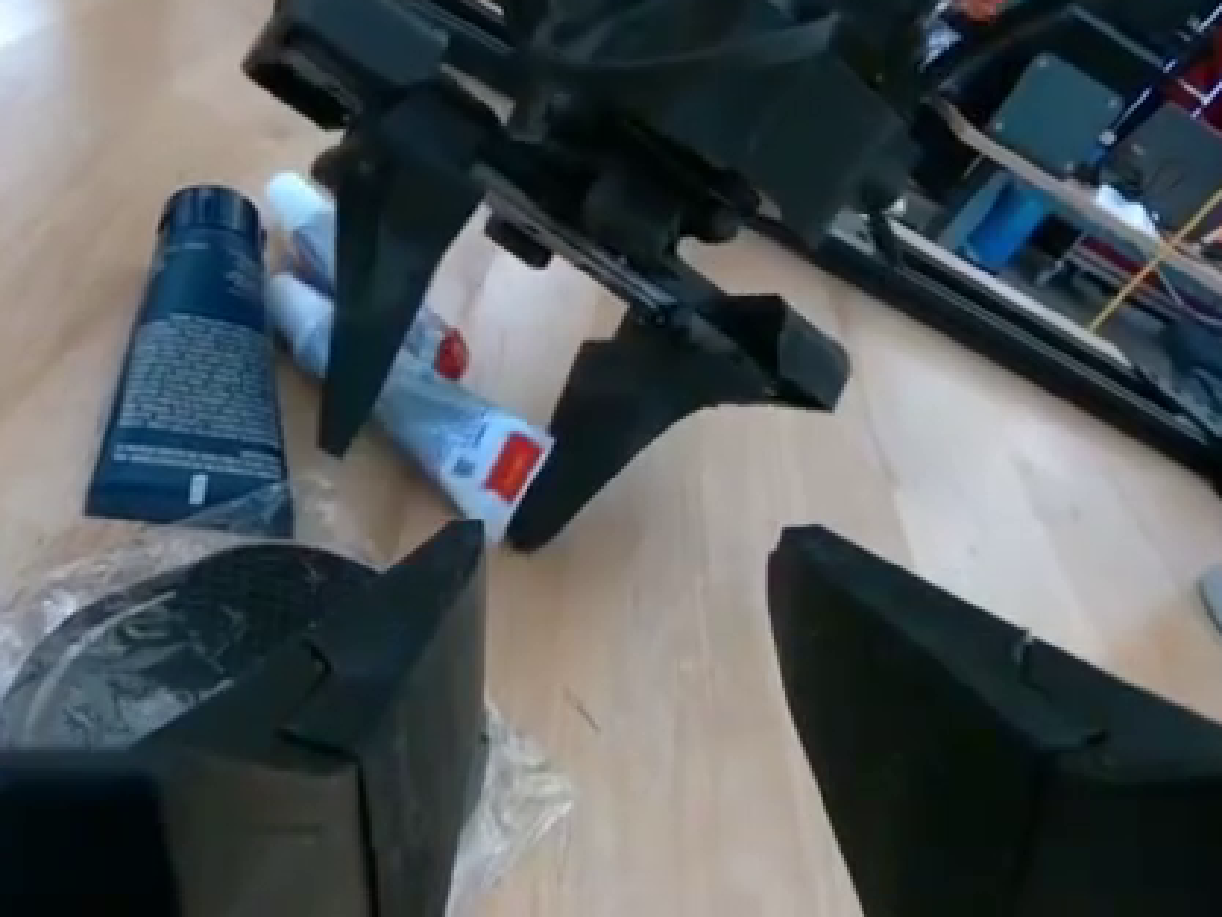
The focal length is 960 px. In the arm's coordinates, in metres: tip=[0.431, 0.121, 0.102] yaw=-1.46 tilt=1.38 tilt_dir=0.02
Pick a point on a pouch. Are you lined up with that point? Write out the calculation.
Pouch: pixel (150, 654)
Spot straight below the gripper: below the picture
Offset right in the picture ≈ -0.050 m
Offset up in the picture ≈ 0.043 m
Picture right, in the arm's axes = (cos(yaw), sin(yaw)) = (cos(-1.46), sin(-1.46)) = (0.111, -0.994)
Picture up, in the arm's axes = (-sin(yaw), cos(yaw)) = (0.994, 0.111)
Move = offset right × picture right + offset up × picture up = -0.050 × (0.111, -0.994) + 0.043 × (0.994, 0.111) = (0.037, 0.054) m
Goal = tip + move = (0.431, 0.121) + (0.037, 0.054) = (0.468, 0.175) m
Distance to move = √(0.037² + 0.054²) = 0.065 m
Lined up (within 0.02 m)? 0.065 ≥ 0.02, so no
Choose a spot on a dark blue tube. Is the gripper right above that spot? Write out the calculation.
Dark blue tube: pixel (191, 361)
Spot straight below the gripper: below the picture
Offset right in the picture ≈ -0.068 m
Offset up in the picture ≈ 0.120 m
Picture right, in the arm's axes = (cos(yaw), sin(yaw)) = (cos(-1.46), sin(-1.46)) = (0.111, -0.994)
Picture up, in the arm's axes = (-sin(yaw), cos(yaw)) = (0.994, 0.111)
Move = offset right × picture right + offset up × picture up = -0.068 × (0.111, -0.994) + 0.120 × (0.994, 0.111) = (0.112, 0.081) m
Goal = tip + move = (0.431, 0.121) + (0.112, 0.081) = (0.543, 0.202) m
Distance to move = √(0.112² + 0.081²) = 0.138 m
Lined up (within 0.02 m)? 0.138 ≥ 0.02, so no
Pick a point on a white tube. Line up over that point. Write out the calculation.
White tube: pixel (443, 420)
Spot straight below the gripper: below the picture
Offset right in the picture ≈ -0.004 m
Offset up in the picture ≈ 0.128 m
Picture right, in the arm's axes = (cos(yaw), sin(yaw)) = (cos(-1.46), sin(-1.46)) = (0.111, -0.994)
Picture up, in the arm's axes = (-sin(yaw), cos(yaw)) = (0.994, 0.111)
Move = offset right × picture right + offset up × picture up = -0.004 × (0.111, -0.994) + 0.128 × (0.994, 0.111) = (0.127, 0.018) m
Goal = tip + move = (0.431, 0.121) + (0.127, 0.018) = (0.558, 0.139) m
Distance to move = √(0.127² + 0.018²) = 0.128 m
Lined up before moving (within 0.02 m)? 0.128 ≥ 0.02, so no
